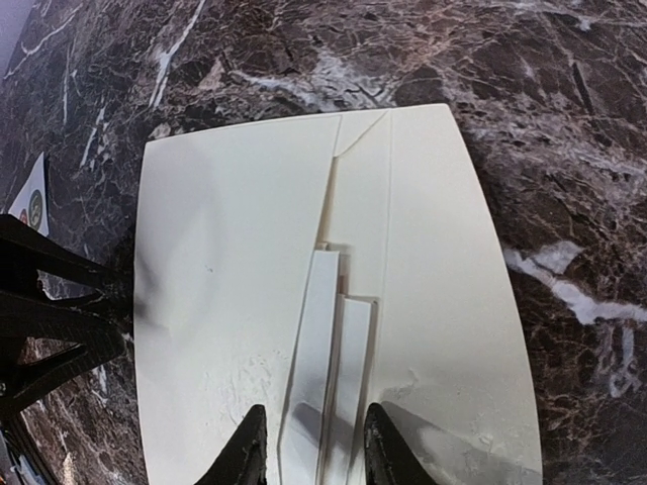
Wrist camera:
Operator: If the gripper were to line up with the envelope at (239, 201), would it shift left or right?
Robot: The answer is left.
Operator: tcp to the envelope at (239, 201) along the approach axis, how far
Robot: About 0.049 m, forward only.
